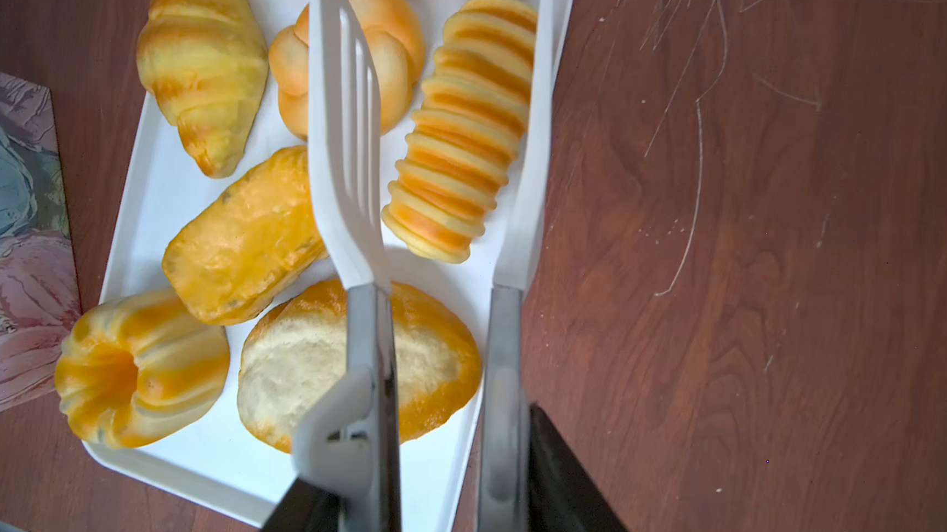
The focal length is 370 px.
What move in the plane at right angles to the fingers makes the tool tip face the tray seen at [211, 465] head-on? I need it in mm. Left 161 millimetres and down 166 millimetres.
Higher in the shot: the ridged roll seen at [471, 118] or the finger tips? The ridged roll seen at [471, 118].
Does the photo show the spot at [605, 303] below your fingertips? No.
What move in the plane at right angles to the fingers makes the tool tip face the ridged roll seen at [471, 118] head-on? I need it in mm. Right 13 millimetres and up 45 millimetres.
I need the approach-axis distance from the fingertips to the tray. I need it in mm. Around 93 millimetres.
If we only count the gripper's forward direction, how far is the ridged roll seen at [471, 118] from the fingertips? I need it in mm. Around 139 millimetres.
